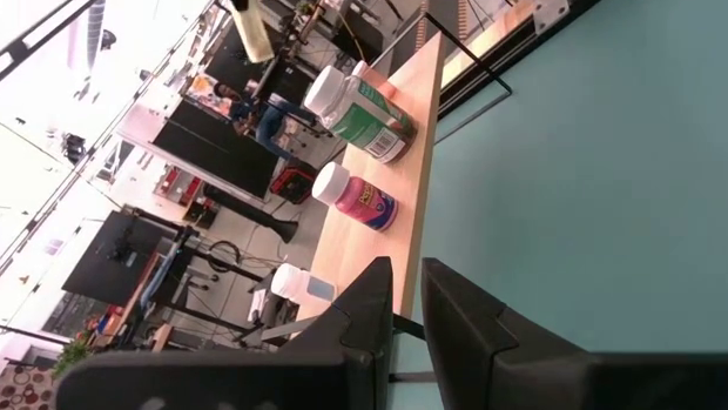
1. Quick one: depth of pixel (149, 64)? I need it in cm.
It's 393.6 cm away.
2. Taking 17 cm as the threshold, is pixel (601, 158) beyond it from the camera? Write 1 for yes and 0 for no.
1
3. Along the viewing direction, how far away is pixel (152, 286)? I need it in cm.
It's roughly 298.2 cm from the lens.
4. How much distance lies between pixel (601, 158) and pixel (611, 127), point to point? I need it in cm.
Looks like 3.6 cm.
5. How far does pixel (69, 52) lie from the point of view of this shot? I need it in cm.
Looks like 358.8 cm.
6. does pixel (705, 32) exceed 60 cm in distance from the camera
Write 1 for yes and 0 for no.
0
